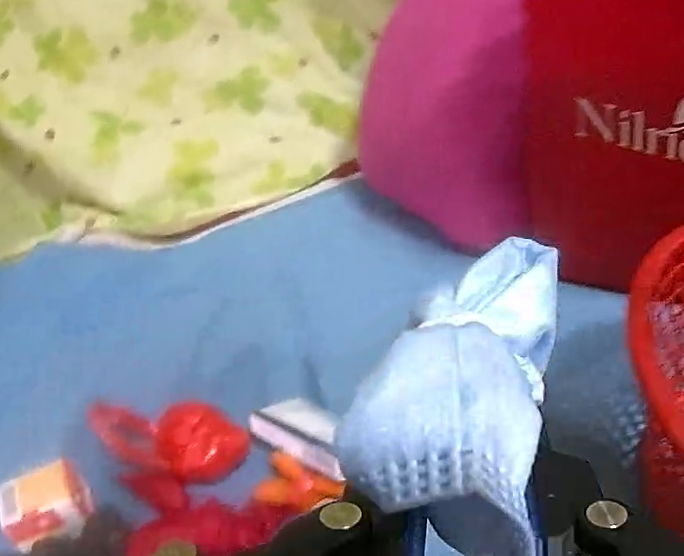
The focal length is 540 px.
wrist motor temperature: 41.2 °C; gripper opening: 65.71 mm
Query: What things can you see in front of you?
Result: Light blue cloth, red and pink bag or box, red basket, patterned fabric, small colourful items
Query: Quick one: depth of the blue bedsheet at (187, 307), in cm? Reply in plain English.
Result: That's 60.8 cm.
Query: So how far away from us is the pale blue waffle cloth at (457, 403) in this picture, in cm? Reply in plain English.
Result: About 8.7 cm.
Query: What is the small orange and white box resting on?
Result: The small orange and white box is resting on the blue surface.
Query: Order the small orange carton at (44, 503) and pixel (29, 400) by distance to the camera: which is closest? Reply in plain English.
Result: I'd say the small orange carton at (44, 503).
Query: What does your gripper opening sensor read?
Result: 65.71 mm
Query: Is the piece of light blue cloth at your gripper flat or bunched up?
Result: The light blue cloth is bunched up.
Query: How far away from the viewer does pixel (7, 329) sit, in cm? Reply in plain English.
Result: Looks like 61.7 cm.
